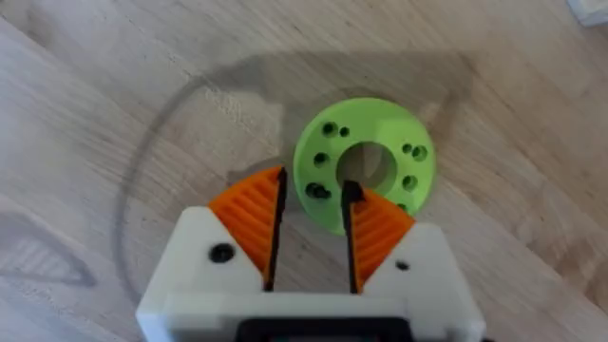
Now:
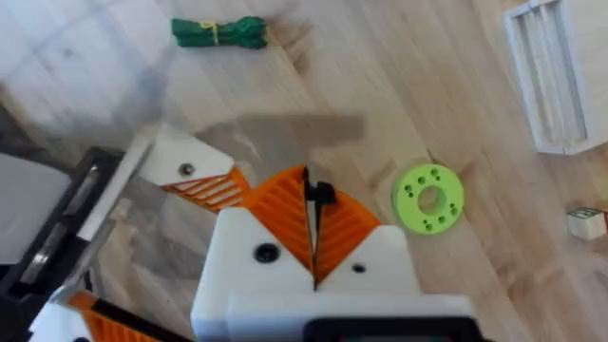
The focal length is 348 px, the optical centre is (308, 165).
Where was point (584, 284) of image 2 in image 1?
out of view
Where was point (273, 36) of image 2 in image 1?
out of view
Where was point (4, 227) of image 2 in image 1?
out of view
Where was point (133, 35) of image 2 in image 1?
out of view
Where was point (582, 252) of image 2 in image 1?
out of view
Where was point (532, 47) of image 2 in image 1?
out of view
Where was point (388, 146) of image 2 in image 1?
[273, 123]
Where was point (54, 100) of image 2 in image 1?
out of view
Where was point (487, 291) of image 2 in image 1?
[550, 304]
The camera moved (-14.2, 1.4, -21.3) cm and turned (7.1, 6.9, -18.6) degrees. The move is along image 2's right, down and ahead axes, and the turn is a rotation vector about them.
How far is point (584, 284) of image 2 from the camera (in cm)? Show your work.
Match in image 1: out of view, so can't triangulate
Depth by eye ≈ 49.8 cm
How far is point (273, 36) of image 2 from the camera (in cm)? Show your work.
Match in image 1: out of view, so can't triangulate
Depth by eye ≈ 39.8 cm
